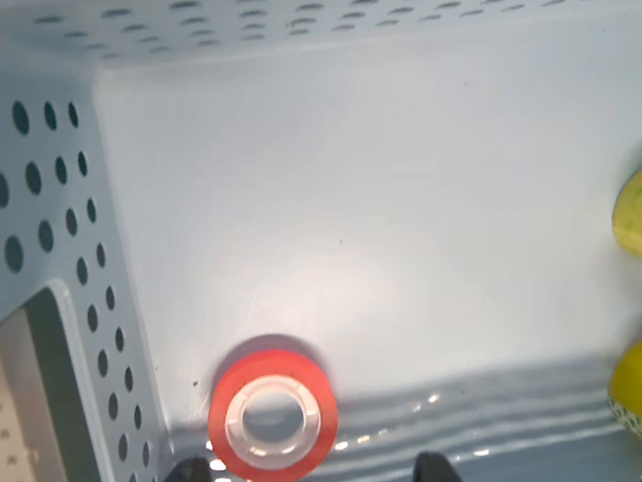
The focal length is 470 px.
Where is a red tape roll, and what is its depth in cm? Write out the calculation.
Location: (279, 372)
Edges: (209, 417), (337, 417)
Span in pixels = 337 - 209 = 128 px
True span ≈ 5.4 cm
Depth = focal length · true span / span in pixels = 470 · 5.4 / 128 = 19.8 cm
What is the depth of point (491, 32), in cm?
18.4
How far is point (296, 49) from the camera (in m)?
0.176
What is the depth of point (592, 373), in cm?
21.8
